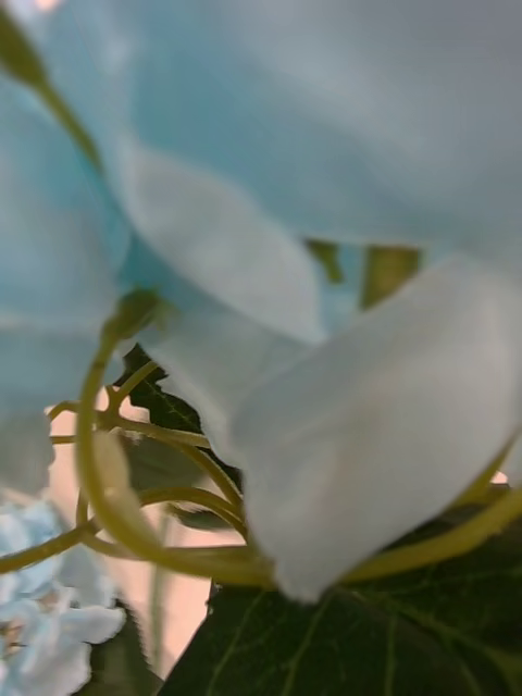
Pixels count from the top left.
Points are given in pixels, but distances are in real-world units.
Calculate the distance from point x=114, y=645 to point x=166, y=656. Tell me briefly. 33 millimeters or so.
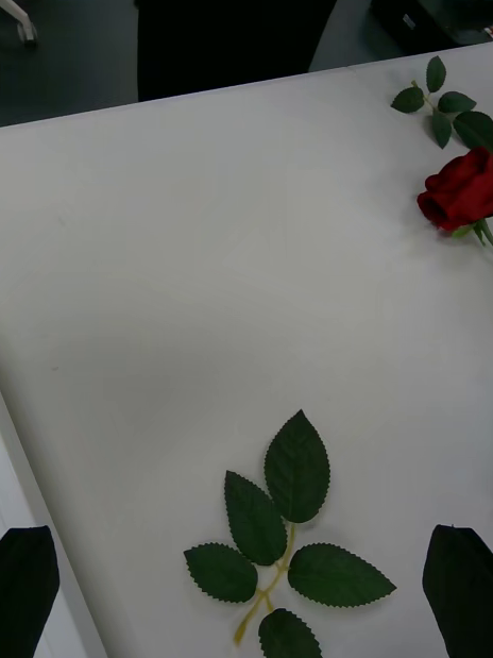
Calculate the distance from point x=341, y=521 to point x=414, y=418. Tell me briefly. 103 millimeters or so.
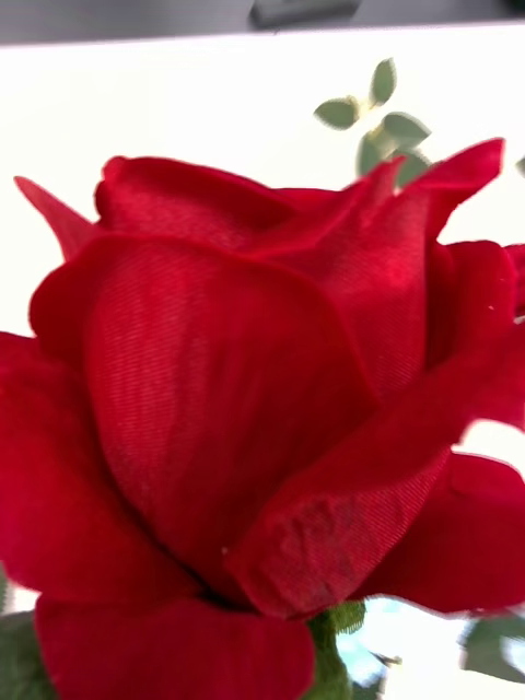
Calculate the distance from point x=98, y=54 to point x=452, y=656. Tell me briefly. 561 millimeters or so.
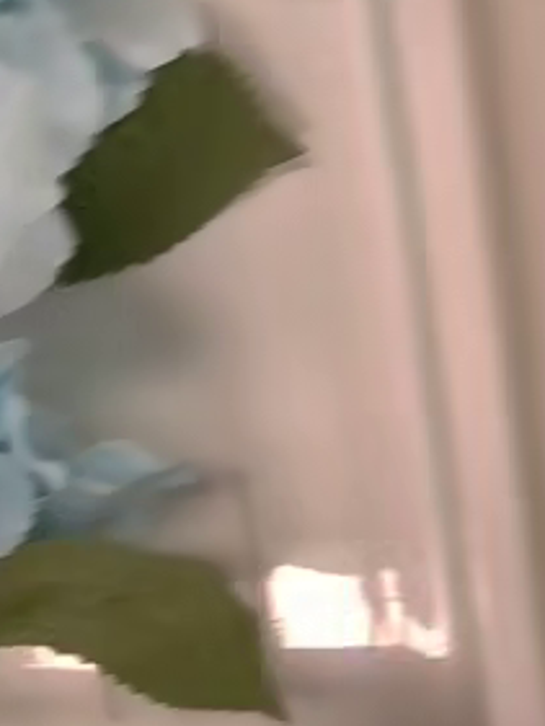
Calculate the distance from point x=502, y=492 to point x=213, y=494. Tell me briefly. 79 millimeters or so.
